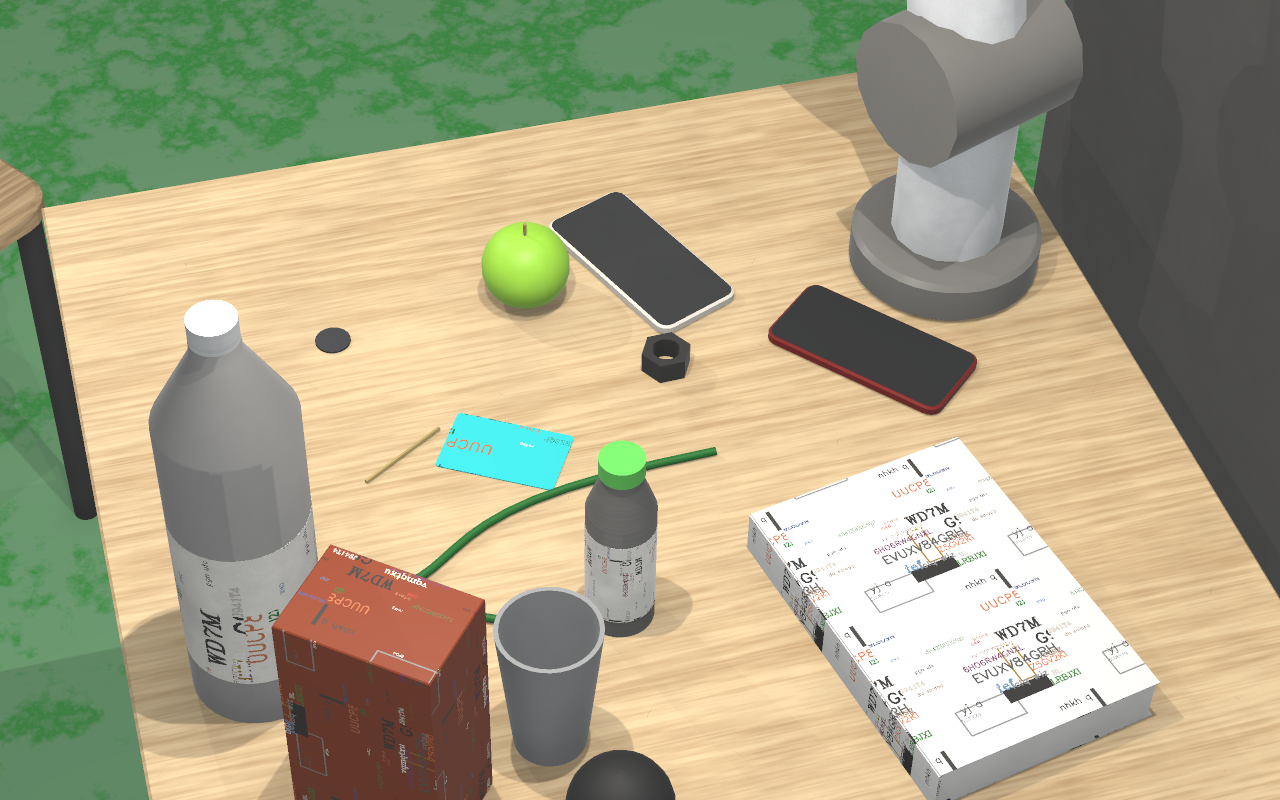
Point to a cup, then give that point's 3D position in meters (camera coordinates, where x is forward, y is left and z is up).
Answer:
(549, 695), at (1.509, 0.054, -0.177)

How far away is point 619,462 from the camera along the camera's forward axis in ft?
5.105

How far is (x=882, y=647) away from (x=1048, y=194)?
73.1 cm

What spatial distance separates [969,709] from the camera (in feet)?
5.140

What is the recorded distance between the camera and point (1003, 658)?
5.236 feet

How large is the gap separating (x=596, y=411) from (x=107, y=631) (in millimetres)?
1082

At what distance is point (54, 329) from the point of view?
260.6 cm

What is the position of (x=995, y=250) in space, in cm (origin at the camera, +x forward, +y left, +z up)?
(186.9, -26.4, 11.1)

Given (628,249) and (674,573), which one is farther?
(628,249)

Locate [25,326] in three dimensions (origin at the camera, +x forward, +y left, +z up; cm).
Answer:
(302.9, 74.0, 8.9)

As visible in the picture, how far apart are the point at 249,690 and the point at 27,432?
4.666 ft

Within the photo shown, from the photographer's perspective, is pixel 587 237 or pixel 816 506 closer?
pixel 816 506

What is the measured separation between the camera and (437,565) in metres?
1.681

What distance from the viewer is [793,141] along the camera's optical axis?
2.009 metres

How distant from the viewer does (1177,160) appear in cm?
194.8

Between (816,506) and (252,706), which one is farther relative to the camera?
(816,506)

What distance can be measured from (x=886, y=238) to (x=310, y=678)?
0.639 m

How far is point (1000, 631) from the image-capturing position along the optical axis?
1.612m

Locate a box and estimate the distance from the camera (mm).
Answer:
(383,685), 1411 mm
